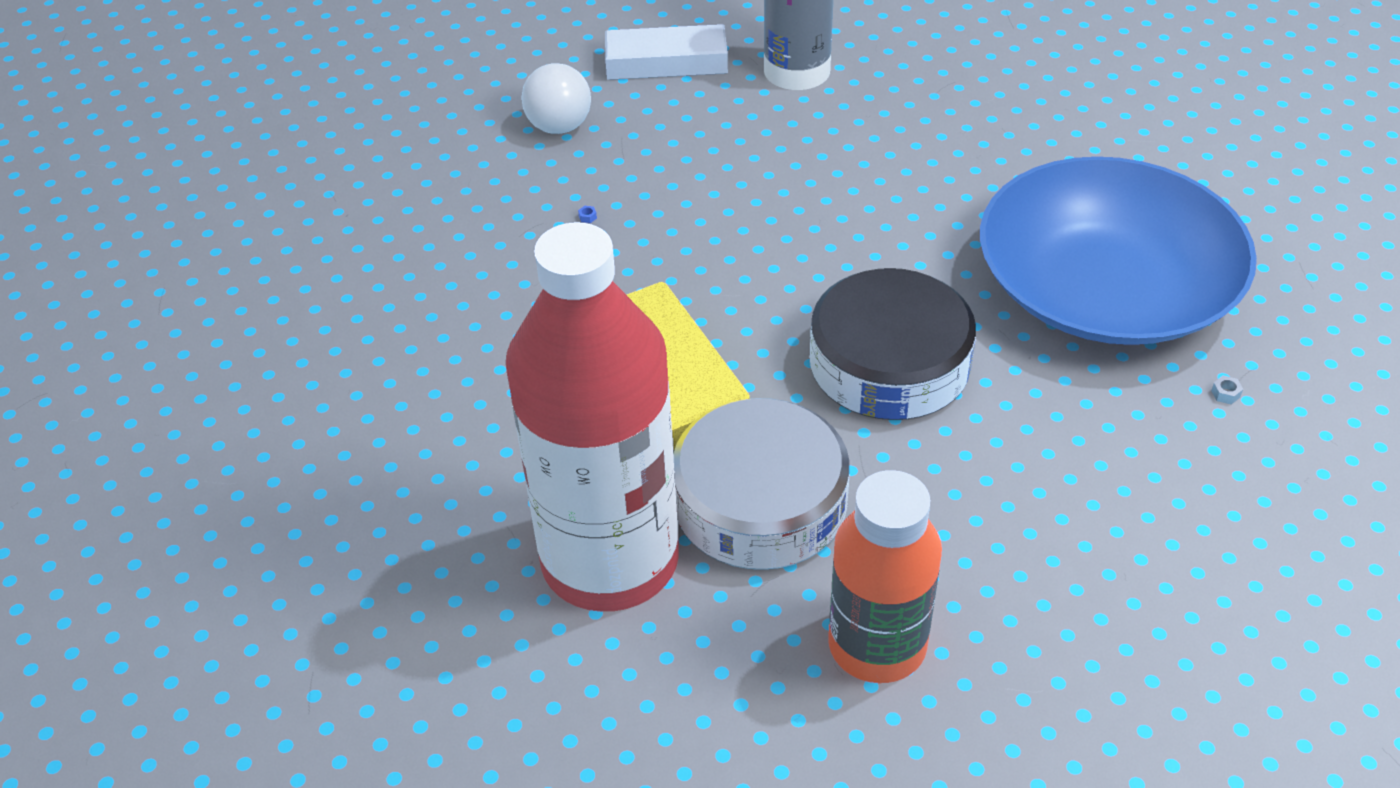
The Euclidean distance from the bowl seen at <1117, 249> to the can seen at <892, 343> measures 0.174 meters.
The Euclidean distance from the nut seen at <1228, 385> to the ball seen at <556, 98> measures 0.422 meters.
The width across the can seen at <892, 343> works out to 0.083 meters.
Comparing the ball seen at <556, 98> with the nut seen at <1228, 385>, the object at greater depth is the ball.
